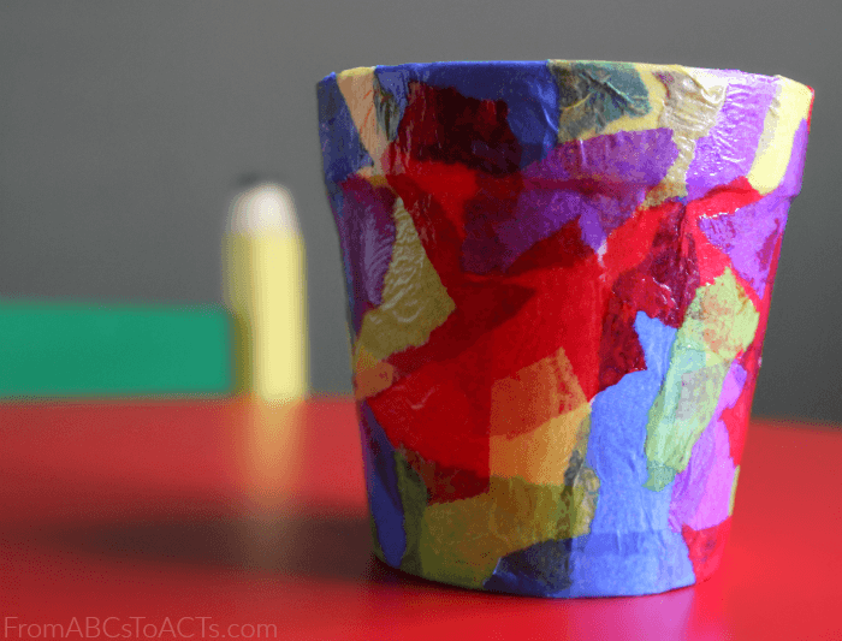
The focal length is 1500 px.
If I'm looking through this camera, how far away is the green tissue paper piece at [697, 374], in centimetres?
about 27.5 centimetres

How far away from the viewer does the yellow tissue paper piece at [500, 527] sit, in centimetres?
about 27.3 centimetres

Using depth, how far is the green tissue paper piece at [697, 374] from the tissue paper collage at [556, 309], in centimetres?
about 3.1 centimetres

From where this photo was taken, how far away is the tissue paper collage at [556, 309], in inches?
about 10.4 inches

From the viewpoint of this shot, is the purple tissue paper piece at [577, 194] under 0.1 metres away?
no

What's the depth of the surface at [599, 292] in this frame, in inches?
about 10.4 inches

